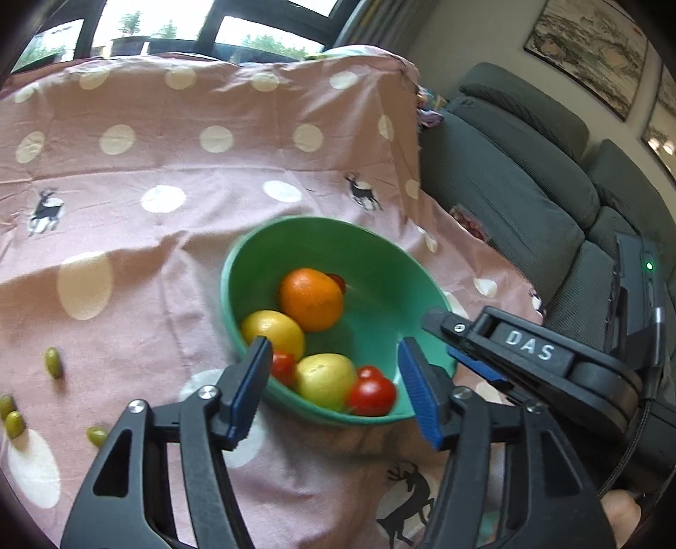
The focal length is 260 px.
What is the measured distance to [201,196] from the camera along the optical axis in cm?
32.1

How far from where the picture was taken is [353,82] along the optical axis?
1.626ft

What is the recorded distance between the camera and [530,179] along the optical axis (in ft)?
1.963

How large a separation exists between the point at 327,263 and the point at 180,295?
15.2 centimetres

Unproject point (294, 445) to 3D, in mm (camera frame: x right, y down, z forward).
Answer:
(-30, 115, 146)

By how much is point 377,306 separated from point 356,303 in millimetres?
25

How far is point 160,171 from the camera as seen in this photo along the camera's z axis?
1.042ft

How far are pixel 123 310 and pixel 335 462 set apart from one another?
0.214 metres

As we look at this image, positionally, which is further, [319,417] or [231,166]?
[231,166]

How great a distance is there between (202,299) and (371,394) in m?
0.152

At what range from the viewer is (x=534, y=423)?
0.055 meters

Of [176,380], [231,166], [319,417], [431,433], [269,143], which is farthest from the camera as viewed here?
[269,143]

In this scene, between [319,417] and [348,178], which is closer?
[319,417]

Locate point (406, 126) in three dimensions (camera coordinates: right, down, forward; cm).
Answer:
(17.4, -37.5, 56.3)

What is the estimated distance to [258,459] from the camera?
0.124 metres

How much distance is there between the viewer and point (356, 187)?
0.533 metres

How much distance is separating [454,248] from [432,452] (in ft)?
1.610

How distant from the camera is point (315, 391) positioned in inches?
6.15

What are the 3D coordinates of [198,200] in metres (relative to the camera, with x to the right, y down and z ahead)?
(-0.193, -0.103, 0.313)

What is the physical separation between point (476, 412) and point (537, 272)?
2.147ft

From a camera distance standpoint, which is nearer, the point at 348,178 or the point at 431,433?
the point at 431,433

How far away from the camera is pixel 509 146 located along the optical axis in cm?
64.1

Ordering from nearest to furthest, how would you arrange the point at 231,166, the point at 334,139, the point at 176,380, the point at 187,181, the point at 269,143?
1. the point at 176,380
2. the point at 187,181
3. the point at 231,166
4. the point at 269,143
5. the point at 334,139
